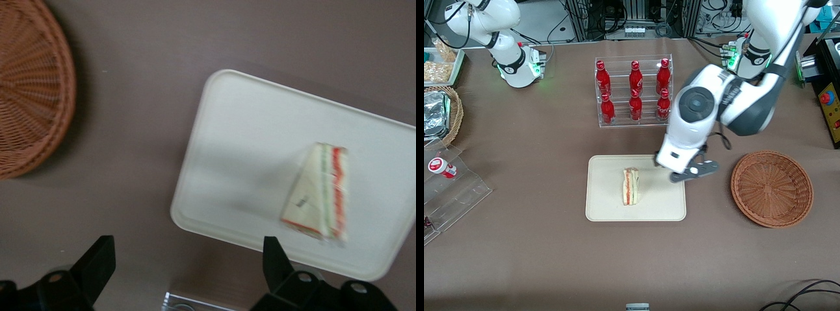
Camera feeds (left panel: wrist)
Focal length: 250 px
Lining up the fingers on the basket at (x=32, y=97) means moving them 25.7 centimeters to the left and 10.8 centimeters up.
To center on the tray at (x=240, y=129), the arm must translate right.
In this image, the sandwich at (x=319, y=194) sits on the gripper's right.
